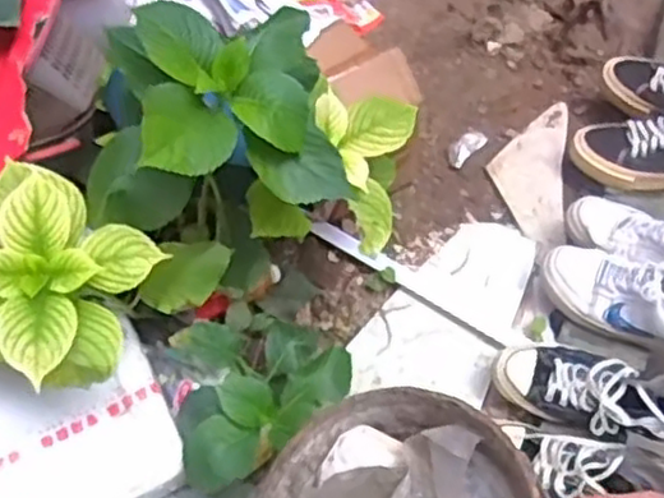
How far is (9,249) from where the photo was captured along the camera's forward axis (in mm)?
904

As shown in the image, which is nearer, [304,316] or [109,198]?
[109,198]

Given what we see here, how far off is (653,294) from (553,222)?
0.826 ft

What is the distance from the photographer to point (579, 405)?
108.2cm

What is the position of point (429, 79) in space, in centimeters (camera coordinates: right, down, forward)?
(17.5, -30.2, 148.4)

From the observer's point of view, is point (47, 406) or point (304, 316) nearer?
point (47, 406)

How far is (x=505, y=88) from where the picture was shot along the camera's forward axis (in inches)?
57.69

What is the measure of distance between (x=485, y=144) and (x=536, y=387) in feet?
1.515

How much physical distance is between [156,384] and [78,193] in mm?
313

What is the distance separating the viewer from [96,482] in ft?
3.498

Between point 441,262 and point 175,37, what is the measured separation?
594 mm

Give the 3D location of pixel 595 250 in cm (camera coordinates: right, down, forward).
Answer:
(38.1, 0.3, 119.8)

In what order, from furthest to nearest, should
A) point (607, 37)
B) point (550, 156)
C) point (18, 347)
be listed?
point (607, 37) → point (550, 156) → point (18, 347)

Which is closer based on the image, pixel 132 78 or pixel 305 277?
pixel 132 78

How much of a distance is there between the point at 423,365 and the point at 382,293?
0.129m

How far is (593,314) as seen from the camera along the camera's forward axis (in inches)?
45.90

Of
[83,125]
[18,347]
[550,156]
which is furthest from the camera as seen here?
[550,156]

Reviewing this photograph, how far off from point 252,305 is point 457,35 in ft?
2.157

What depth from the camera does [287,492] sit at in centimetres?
87.9

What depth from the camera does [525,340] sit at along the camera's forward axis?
1.178 meters

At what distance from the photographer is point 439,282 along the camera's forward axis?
1.278 meters

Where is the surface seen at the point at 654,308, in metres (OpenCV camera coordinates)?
(0.424, 0.078, 1.090)

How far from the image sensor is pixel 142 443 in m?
1.083
